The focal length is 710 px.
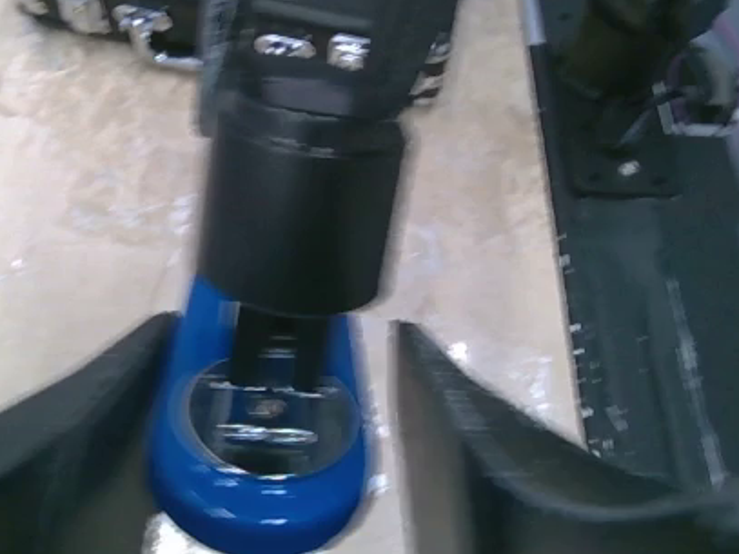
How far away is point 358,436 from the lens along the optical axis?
0.363ft

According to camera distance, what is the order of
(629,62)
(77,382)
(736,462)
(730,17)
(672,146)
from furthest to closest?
(730,17), (672,146), (629,62), (736,462), (77,382)

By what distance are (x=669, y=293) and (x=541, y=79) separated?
0.556 ft

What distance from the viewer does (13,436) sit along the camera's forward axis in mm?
84

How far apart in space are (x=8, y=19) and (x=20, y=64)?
47 millimetres

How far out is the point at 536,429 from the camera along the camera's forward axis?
0.310ft

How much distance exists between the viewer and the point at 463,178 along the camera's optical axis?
45.2 cm

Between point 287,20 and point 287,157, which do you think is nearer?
point 287,157

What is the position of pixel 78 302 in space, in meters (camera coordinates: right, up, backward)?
(-0.162, -0.014, -0.387)

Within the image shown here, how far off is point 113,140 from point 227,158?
15.26 inches

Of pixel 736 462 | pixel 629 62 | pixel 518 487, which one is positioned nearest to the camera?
pixel 518 487

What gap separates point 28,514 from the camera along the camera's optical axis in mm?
69

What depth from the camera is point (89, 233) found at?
40.6 cm

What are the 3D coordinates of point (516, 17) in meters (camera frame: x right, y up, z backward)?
(0.110, 0.194, -0.522)

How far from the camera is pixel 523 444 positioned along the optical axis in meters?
0.088

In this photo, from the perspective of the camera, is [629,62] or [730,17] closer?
[629,62]

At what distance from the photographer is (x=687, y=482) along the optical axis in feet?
1.222

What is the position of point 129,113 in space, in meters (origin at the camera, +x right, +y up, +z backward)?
(-0.157, 0.107, -0.447)

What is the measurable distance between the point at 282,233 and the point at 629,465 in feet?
1.111

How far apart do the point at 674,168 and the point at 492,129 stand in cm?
11.7

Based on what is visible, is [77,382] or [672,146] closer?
[77,382]

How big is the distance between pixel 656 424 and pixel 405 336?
29.3 cm

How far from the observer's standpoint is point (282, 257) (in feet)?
0.282
